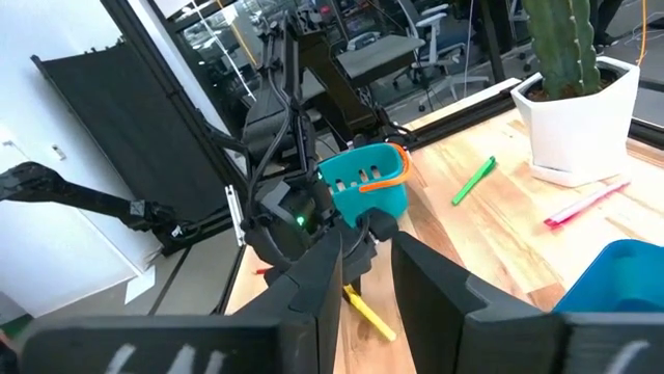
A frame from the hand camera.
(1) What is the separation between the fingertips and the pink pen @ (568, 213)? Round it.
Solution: 44 centimeters from the fingertips.
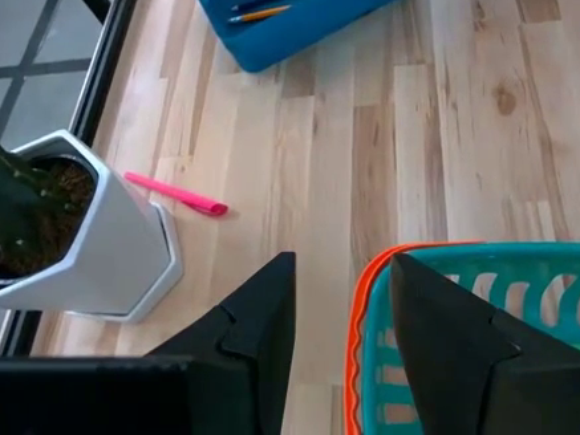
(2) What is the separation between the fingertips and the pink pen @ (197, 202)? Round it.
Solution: 36 centimeters from the fingertips.
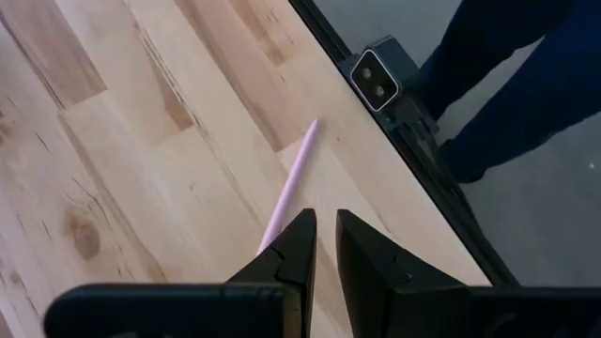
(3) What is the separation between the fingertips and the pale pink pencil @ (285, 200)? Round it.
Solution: 14 centimeters from the fingertips.
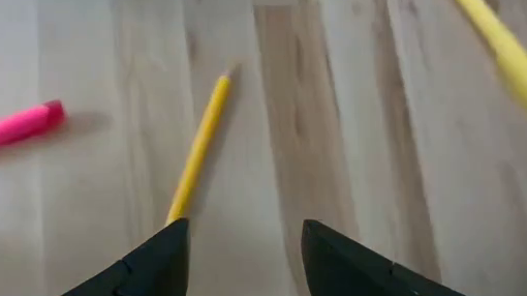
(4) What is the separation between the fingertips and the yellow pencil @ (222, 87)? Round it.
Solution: 12 centimeters from the fingertips.
